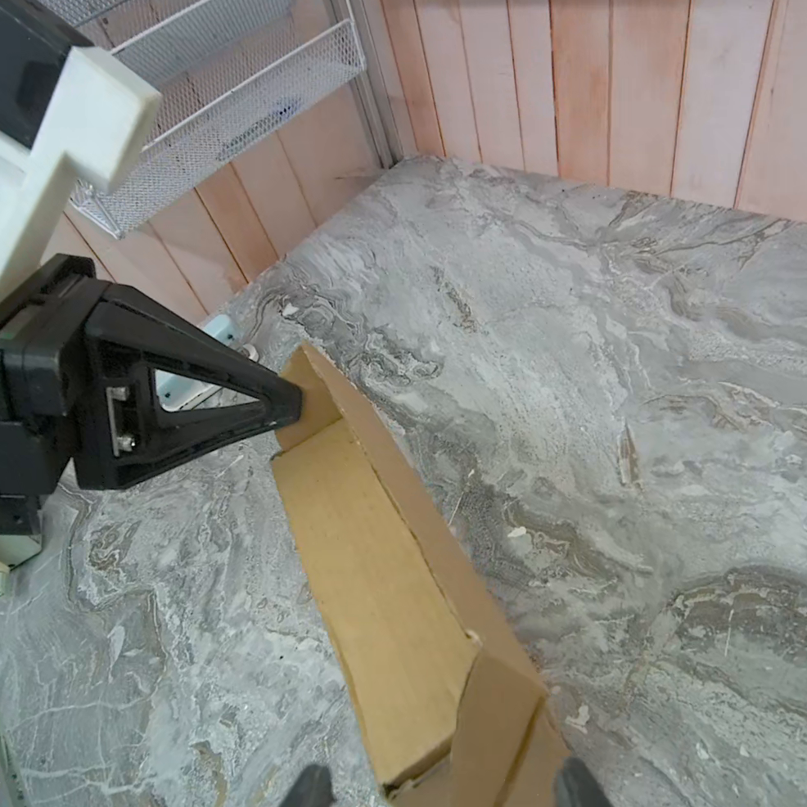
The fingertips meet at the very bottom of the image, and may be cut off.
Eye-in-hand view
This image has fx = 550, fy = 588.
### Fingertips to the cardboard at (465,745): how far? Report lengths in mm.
70mm

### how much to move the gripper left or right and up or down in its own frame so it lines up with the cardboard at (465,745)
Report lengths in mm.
right: 4mm; down: 49mm

